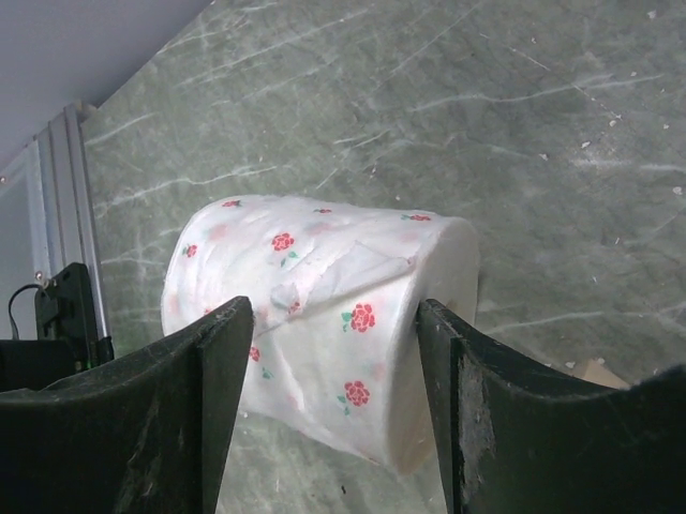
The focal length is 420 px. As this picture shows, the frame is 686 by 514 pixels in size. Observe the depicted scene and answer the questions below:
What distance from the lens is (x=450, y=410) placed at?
102 mm

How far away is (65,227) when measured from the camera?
418 millimetres

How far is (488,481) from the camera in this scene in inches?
2.95

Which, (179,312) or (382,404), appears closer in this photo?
(382,404)

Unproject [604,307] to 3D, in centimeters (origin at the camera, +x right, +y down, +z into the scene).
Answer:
(12.1, 2.6, 19.9)

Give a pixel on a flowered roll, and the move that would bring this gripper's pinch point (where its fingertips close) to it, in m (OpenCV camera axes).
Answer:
(322, 320), offset (-0.007, 0.006, -0.002)

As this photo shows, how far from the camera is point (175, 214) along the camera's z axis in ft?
1.151

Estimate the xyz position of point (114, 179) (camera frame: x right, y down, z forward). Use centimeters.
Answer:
(-22.7, -7.2, 40.1)

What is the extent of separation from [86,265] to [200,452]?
360 millimetres

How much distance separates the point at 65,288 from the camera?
38.2 cm

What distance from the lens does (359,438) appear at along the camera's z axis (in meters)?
0.143

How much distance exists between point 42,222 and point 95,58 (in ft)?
0.584

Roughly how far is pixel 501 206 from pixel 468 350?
157 millimetres

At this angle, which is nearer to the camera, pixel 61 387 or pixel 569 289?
pixel 61 387

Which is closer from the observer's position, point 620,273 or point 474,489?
point 474,489

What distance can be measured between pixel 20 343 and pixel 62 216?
155mm

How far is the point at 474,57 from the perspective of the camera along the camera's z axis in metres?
0.256

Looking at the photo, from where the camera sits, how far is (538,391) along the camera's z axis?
0.064 m
